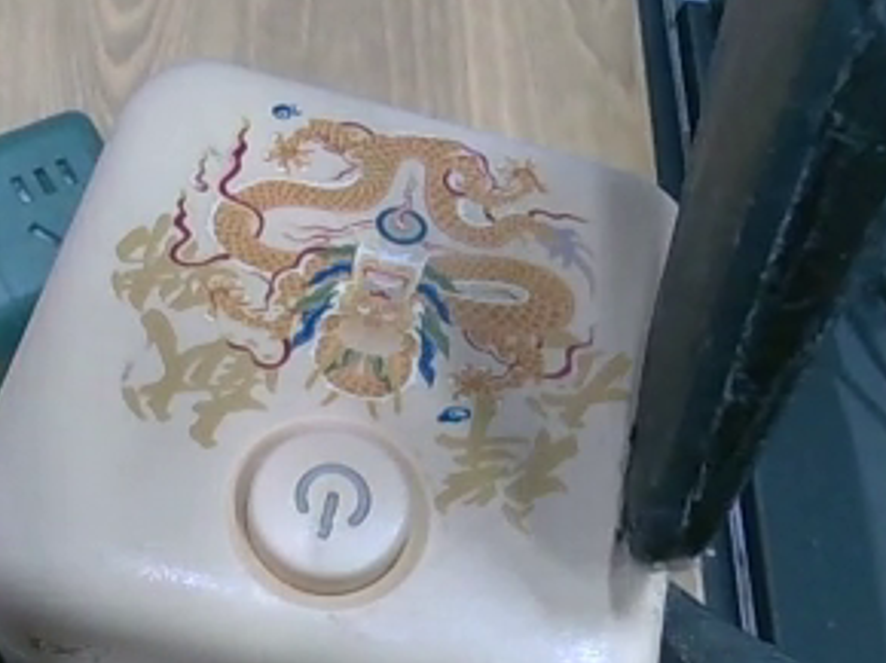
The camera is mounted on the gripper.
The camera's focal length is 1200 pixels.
Prompt: depth from camera for the round power button
[metres]
Response: 0.09

